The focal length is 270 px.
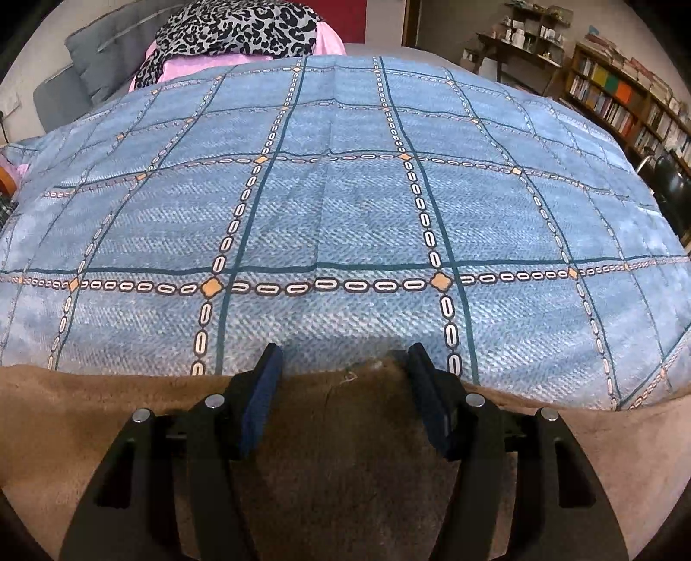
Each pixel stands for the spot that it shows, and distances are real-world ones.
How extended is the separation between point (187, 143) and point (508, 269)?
0.32m

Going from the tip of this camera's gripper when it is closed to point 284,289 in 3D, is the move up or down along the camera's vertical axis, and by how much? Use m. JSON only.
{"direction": "up", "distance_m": 0.032}

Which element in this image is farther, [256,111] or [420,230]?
[256,111]

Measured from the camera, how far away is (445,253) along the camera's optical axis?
6.13 inches

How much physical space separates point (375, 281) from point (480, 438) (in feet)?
0.32

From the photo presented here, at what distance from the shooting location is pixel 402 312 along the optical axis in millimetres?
133

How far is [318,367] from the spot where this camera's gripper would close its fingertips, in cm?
1.8

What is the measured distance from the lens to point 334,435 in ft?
0.32

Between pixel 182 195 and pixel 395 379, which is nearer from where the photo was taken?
pixel 395 379

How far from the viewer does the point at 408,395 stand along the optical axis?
0.10 meters

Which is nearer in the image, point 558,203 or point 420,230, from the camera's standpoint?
point 420,230

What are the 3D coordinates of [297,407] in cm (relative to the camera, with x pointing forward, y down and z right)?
(10.3, 5.3, -1.9)

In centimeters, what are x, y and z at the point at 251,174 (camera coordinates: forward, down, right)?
(19.1, -8.8, -7.3)

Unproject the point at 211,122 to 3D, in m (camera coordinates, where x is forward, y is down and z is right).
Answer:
(0.248, -0.195, -0.158)

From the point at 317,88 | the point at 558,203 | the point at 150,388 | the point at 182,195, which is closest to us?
the point at 150,388

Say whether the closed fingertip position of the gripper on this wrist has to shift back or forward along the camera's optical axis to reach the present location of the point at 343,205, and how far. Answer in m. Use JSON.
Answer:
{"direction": "forward", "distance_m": 0.043}

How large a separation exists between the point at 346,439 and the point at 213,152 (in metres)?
0.26

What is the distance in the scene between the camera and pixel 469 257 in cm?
15.5

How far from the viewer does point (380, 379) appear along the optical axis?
0.11 m

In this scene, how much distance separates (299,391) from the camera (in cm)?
10.8

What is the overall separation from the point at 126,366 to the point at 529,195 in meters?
0.34

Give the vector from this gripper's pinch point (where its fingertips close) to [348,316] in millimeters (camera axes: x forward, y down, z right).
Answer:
(1, -19, 3)

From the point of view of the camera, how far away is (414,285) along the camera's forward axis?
0.14 meters

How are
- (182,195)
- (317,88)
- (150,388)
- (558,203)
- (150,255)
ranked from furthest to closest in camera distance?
(317,88) > (558,203) > (182,195) > (150,255) > (150,388)

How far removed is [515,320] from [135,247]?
25.6 centimetres

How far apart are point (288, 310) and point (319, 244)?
0.149ft

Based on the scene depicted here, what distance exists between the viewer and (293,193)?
178 millimetres
